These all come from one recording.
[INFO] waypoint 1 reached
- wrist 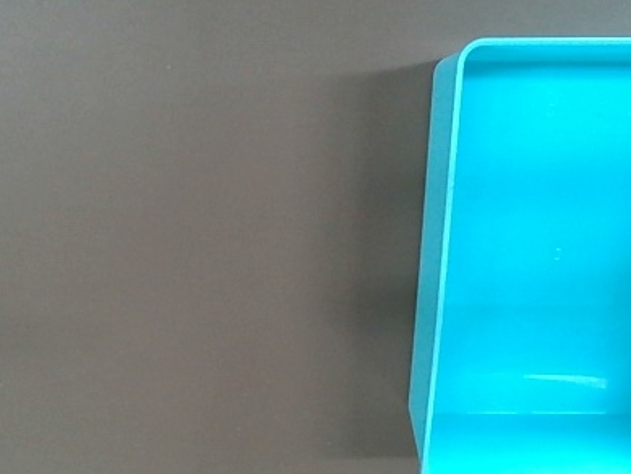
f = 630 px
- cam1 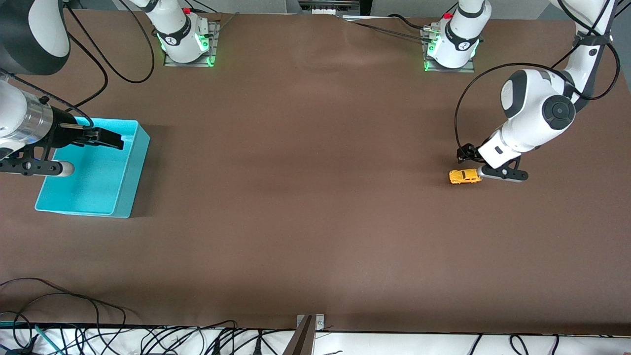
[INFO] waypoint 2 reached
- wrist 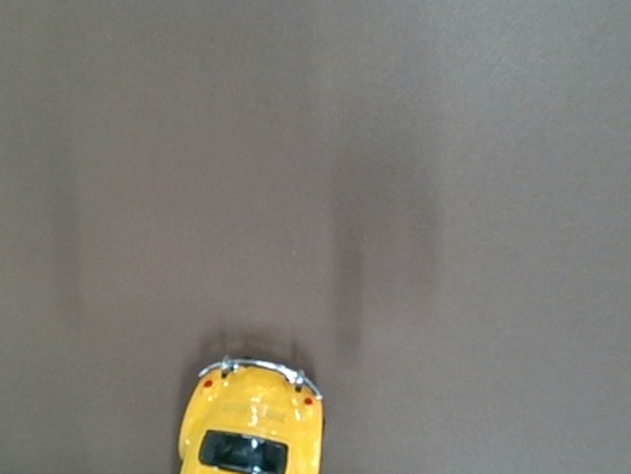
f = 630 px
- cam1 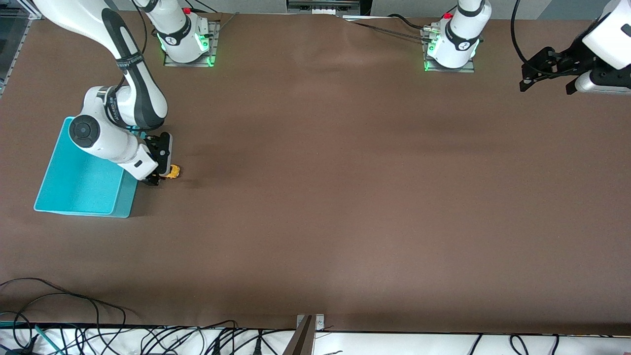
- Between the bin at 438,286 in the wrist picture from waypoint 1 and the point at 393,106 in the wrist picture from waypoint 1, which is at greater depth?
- The point at 393,106 in the wrist picture from waypoint 1
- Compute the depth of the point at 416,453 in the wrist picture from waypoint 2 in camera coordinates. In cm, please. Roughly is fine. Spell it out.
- Twenty centimetres
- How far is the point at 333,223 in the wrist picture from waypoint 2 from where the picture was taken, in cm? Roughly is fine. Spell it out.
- Twenty centimetres
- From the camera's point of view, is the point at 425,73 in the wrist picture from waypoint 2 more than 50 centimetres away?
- No
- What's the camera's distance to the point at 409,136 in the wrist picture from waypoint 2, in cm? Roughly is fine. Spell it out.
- Twenty centimetres
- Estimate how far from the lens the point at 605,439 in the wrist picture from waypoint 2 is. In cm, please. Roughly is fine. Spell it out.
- Twenty centimetres
